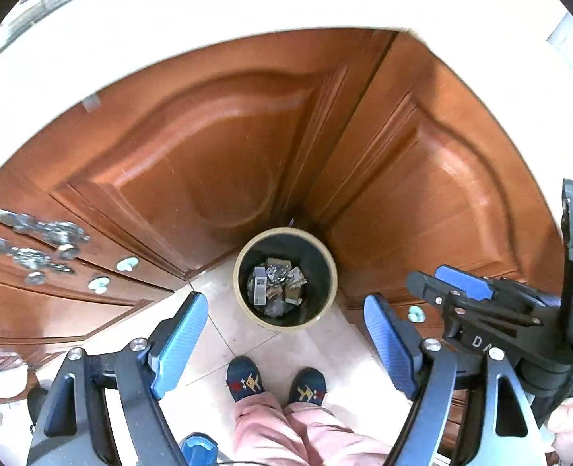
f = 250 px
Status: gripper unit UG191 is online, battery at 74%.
- How much distance separates the camera from point 444,110 in centimeters?
- 19 centimetres
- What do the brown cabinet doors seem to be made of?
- Wood
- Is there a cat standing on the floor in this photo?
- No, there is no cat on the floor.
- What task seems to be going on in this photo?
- Putting trash into a bin
- Report the depth value at the tiled floor at 222,290. Use centimeters.
- 72 centimetres
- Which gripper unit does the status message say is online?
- UG191
